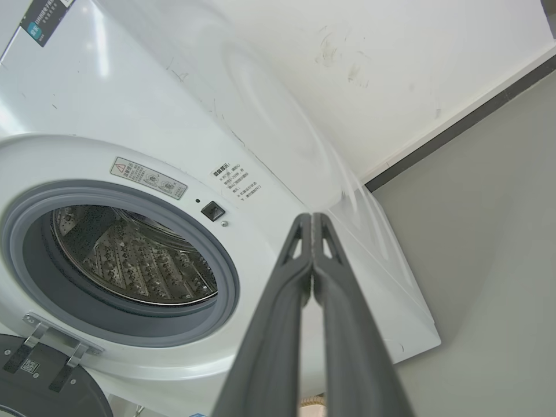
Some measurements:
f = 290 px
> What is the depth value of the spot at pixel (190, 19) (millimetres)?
417
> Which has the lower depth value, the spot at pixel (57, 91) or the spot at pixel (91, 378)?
spot at pixel (57, 91)
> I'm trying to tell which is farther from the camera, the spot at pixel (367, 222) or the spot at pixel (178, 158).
spot at pixel (367, 222)
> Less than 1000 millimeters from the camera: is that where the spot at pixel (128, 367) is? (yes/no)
Yes
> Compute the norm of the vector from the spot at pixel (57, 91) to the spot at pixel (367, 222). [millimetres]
521
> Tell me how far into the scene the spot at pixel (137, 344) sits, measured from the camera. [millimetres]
552
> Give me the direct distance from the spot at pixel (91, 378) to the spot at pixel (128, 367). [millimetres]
61
